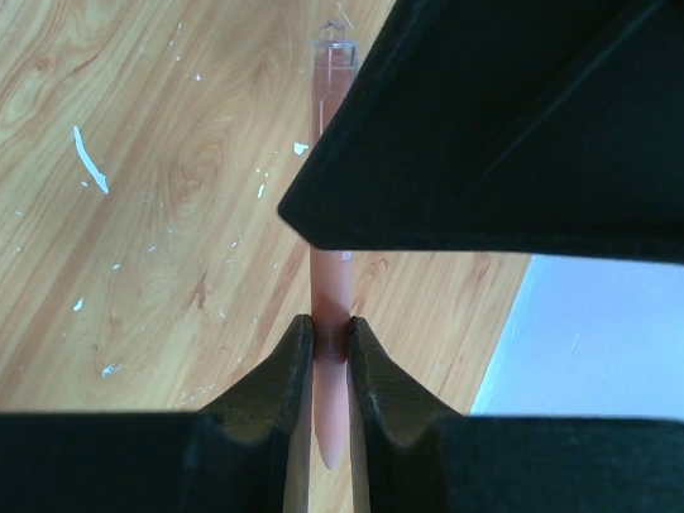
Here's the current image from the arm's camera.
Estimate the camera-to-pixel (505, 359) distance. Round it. Approximately 70 cm.
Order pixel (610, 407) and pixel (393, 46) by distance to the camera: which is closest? Pixel (393, 46), it seems.
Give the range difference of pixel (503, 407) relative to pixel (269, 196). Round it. Pixel (503, 407) is 36 cm farther back.
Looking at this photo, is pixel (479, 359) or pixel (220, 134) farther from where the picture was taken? Pixel (479, 359) is the more distant one.
